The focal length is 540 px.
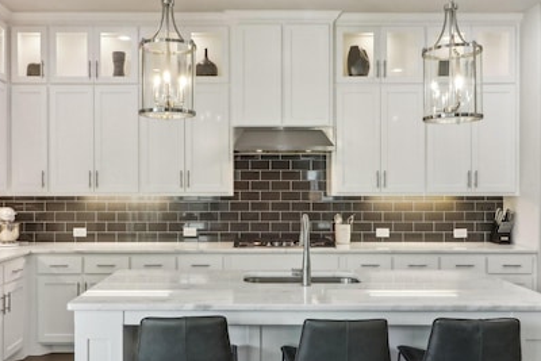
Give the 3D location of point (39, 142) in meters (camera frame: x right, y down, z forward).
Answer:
(-2.07, -0.34, 5.06)

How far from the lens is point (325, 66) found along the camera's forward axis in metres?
4.87

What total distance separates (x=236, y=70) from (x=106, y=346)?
298 cm

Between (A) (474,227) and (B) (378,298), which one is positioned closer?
(B) (378,298)

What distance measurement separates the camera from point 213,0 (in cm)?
464

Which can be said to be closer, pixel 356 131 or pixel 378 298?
pixel 378 298

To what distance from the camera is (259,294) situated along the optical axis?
2672mm

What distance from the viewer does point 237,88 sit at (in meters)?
4.93

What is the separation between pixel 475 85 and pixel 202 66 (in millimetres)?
3118

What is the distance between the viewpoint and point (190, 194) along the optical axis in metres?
5.00

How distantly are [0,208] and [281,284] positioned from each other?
128 inches

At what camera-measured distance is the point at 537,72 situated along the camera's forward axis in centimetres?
453

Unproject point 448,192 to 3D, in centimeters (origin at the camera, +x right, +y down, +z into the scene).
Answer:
(163, 11, 490)

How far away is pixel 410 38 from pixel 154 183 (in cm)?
270

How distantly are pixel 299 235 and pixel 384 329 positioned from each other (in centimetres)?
294

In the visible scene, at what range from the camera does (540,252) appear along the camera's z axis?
4.45m

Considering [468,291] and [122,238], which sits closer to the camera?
[468,291]

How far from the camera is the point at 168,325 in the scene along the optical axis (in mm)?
2381

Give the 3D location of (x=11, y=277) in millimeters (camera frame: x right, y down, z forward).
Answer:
(-2028, 767, 4407)

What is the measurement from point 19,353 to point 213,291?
273cm

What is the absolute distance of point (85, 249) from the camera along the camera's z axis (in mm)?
4776
